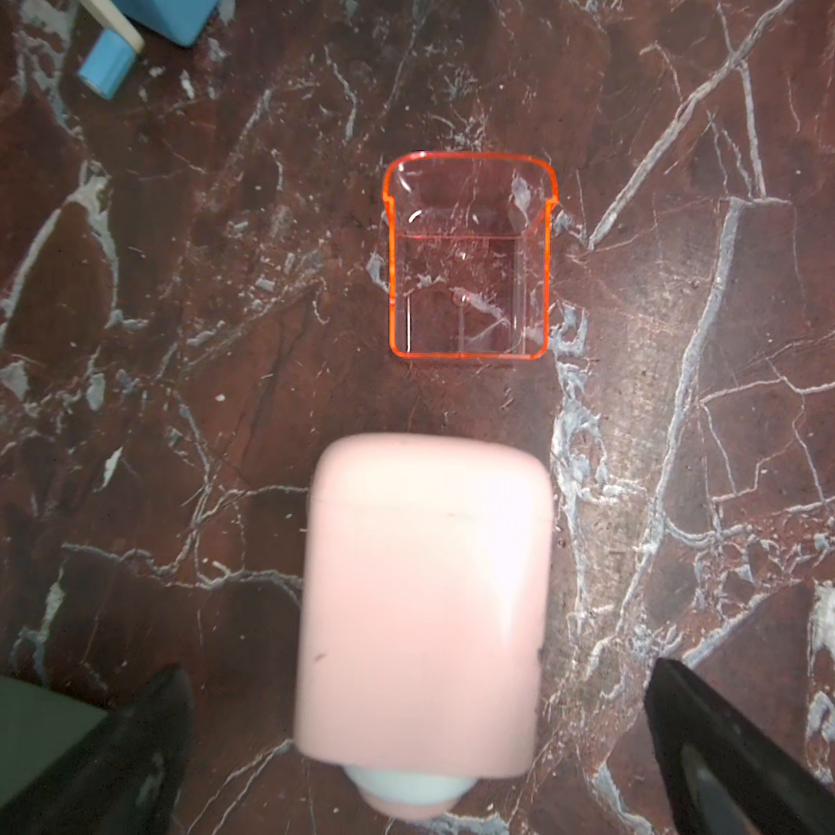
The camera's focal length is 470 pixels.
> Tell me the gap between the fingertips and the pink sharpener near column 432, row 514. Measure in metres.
About 0.031 metres.
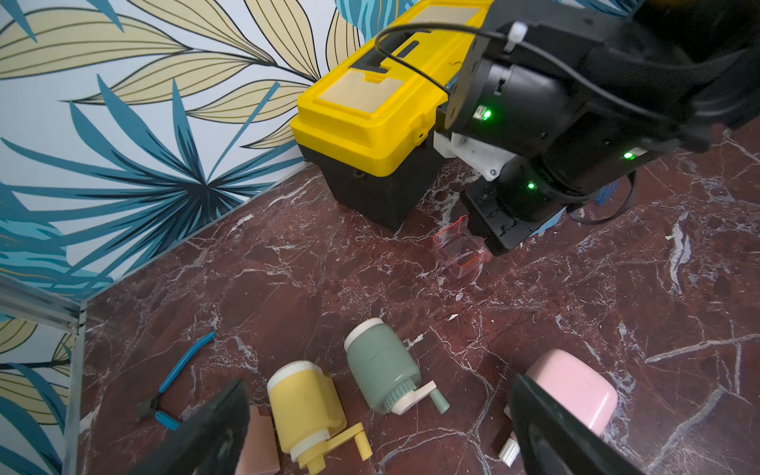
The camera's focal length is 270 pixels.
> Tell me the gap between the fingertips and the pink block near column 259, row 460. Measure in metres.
About 0.249 metres.
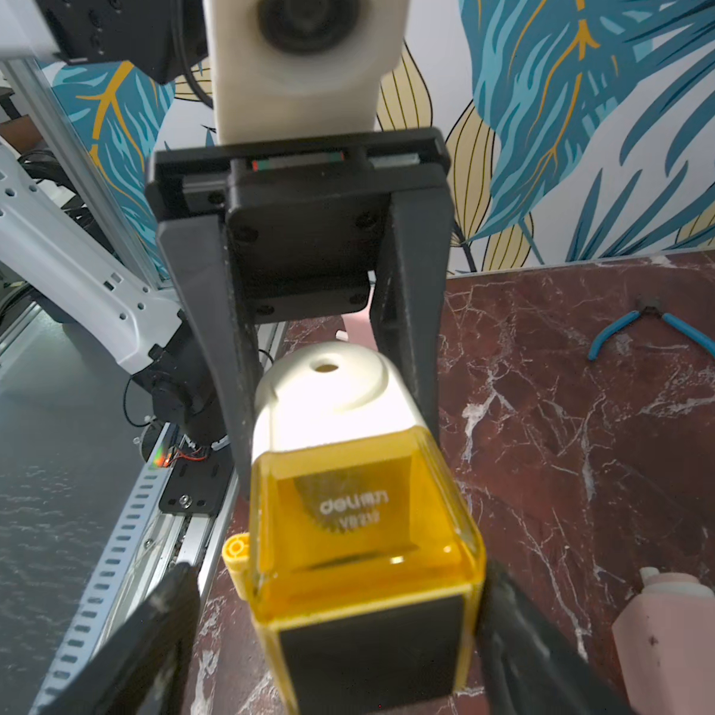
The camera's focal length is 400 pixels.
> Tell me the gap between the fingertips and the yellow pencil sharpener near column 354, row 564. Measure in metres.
About 0.023 metres.
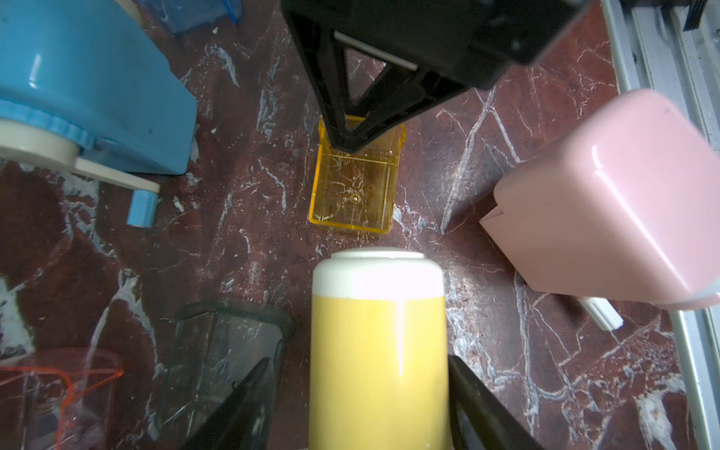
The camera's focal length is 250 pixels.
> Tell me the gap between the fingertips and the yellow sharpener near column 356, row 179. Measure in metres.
About 0.107 metres.
